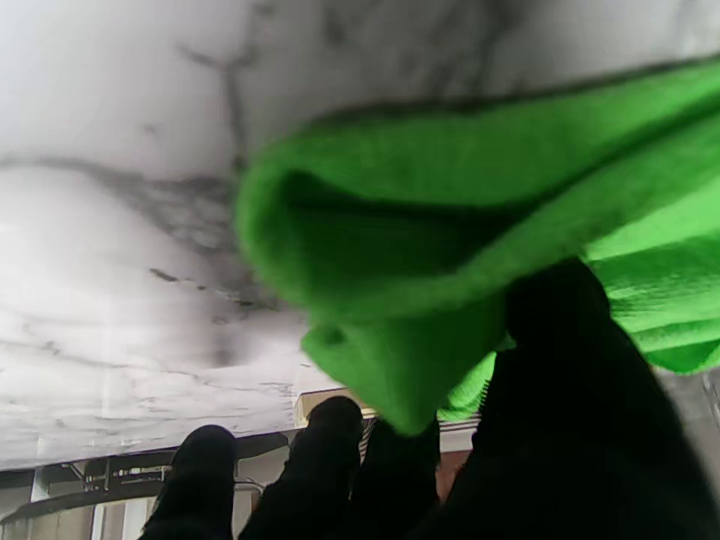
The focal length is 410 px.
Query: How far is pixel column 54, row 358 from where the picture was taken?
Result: 13.1 centimetres
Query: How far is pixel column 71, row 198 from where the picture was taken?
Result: 6.4 centimetres
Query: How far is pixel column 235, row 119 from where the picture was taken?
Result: 5.5 centimetres
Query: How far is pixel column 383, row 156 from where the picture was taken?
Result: 5.5 centimetres
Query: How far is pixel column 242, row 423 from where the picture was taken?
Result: 35.5 centimetres
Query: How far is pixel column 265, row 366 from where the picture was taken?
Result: 18.2 centimetres
